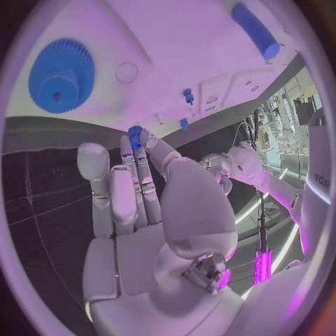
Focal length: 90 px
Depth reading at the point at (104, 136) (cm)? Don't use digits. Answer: seventeen centimetres
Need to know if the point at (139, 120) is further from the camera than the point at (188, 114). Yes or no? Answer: no
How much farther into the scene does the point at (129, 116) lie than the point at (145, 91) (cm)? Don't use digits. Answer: four centimetres
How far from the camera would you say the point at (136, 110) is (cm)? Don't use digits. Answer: fourteen centimetres
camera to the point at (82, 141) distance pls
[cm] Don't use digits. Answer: fifteen centimetres
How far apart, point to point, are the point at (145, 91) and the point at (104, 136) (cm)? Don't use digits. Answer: thirteen centimetres
